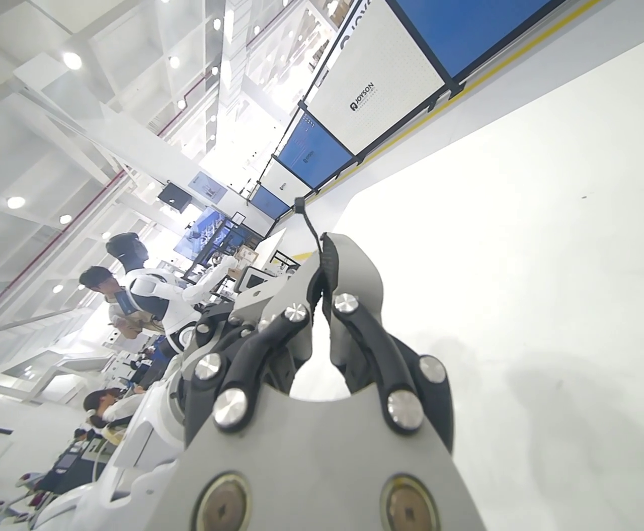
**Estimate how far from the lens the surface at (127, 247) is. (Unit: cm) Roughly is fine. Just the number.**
115

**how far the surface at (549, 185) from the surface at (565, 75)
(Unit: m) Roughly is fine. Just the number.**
1.58

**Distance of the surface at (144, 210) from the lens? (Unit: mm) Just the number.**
4137

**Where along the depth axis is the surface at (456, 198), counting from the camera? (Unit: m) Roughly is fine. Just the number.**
0.36

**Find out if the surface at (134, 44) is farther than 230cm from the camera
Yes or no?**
yes

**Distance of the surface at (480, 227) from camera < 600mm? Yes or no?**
yes

